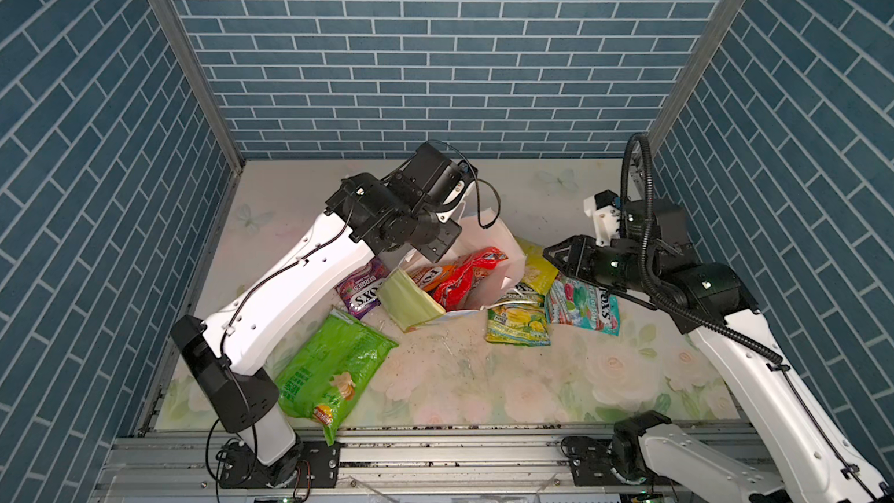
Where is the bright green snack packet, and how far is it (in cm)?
(334, 369), 82.5 cm
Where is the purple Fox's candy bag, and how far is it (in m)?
(360, 292), 0.943 m
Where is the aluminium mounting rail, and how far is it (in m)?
(385, 487), 0.738 m
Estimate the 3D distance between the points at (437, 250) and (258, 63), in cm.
70.8
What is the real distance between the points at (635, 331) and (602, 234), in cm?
39.8
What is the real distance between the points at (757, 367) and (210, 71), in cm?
116.7
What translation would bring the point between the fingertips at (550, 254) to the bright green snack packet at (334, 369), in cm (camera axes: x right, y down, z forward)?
-39.1, 23.6, 9.6
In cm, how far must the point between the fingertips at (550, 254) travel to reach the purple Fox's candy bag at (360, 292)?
43.2
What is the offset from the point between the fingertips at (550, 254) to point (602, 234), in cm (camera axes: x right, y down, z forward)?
5.6, -4.0, -8.0
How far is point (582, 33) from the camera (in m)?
0.973
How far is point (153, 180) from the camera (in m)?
0.884
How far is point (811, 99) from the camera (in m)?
0.729
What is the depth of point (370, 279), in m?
0.961
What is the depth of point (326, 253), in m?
0.442
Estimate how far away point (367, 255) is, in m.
0.469
